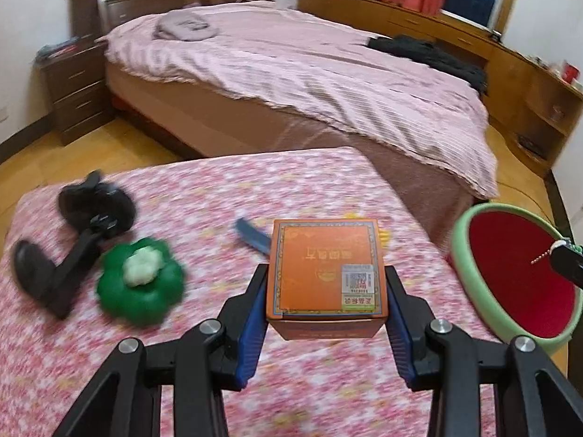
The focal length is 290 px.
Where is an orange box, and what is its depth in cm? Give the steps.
Location: (327, 271)
Endpoints: (268, 280), (385, 277)
Apparent span = √((385 − 268)² + (280 − 277)²) = 117 px
Physical span ≈ 4.2 cm
Distance from the camera = focal length × physical span / apparent span = 290 × 4.2 / 117 = 10.4 cm
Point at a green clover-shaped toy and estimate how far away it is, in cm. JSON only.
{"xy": [141, 280], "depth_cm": 19.9}
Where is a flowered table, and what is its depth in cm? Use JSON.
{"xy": [287, 395], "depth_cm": 18.8}
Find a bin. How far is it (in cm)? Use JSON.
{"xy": [516, 263], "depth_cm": 43.5}
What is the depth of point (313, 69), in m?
0.960
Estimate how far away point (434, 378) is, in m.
0.062
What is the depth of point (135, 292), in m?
0.198
